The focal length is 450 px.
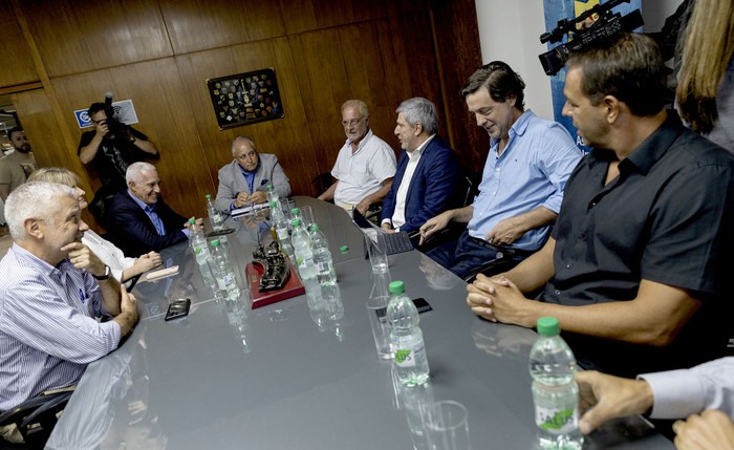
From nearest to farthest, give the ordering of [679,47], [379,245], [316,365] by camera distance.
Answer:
[316,365], [679,47], [379,245]

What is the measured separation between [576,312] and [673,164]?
0.45 meters

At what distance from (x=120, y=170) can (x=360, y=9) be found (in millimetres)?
3177

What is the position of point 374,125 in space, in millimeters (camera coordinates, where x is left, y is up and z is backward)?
(-94, 1192, -5406)

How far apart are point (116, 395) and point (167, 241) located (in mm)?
1846

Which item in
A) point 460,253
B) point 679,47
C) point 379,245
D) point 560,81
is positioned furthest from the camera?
point 560,81

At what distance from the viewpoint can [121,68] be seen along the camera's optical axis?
479 centimetres

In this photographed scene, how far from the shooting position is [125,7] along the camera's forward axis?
185 inches

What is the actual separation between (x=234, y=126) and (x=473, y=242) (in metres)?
3.61

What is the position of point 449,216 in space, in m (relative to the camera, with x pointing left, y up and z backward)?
(-0.46, 0.05, -2.53)

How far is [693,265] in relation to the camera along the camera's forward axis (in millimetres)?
1051

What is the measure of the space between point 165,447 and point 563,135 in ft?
6.42

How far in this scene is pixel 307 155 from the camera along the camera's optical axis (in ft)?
17.6

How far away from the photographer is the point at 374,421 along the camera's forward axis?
954 mm

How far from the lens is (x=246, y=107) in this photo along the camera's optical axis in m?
5.10

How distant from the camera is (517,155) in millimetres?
2191

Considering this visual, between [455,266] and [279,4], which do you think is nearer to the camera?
[455,266]

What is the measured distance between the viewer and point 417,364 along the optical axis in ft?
3.39

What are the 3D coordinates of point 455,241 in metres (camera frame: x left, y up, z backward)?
(-0.51, -0.10, -2.58)

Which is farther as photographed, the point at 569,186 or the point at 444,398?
the point at 569,186

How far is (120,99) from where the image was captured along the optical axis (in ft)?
15.8

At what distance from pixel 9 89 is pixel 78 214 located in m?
4.01

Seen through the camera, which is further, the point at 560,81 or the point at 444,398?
the point at 560,81
